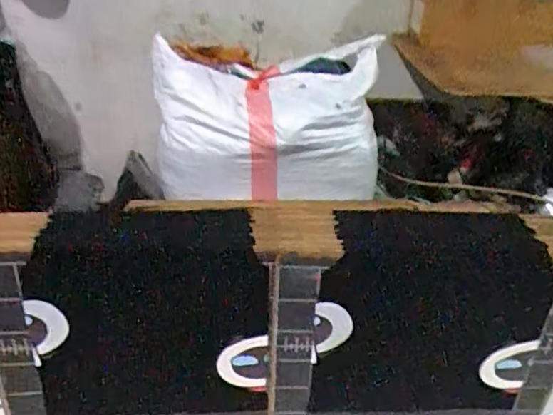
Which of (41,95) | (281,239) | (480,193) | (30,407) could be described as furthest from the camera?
(41,95)

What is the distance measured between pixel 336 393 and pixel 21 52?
152.9 cm

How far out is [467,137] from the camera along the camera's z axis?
1712 millimetres

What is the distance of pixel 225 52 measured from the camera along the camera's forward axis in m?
1.275

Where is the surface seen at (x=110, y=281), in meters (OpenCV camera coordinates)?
(-0.431, 0.192, 1.382)

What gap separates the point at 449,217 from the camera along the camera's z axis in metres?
1.322

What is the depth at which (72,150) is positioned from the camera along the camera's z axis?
6.983ft

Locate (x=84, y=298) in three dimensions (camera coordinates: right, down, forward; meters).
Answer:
(-0.499, 0.236, 1.381)

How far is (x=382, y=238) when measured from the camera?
4.415 ft

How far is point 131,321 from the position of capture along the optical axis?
1422 millimetres

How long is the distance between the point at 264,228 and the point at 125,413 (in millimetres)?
697

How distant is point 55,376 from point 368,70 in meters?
1.164

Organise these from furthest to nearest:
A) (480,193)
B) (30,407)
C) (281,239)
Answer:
(480,193) → (30,407) → (281,239)

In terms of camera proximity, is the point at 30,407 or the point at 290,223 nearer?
the point at 290,223

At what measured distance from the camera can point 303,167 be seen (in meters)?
1.369

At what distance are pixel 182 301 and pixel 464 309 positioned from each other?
749 mm

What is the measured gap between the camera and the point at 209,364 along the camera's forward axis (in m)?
1.471

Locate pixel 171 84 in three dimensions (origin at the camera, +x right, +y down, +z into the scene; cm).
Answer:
(-27.6, -32.3, 139.6)

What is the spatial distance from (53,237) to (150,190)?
28.70 inches

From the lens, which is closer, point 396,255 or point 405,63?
point 396,255

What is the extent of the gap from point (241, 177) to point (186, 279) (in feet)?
1.006

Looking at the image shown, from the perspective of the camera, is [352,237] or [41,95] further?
[41,95]

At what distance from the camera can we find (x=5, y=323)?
135.7cm
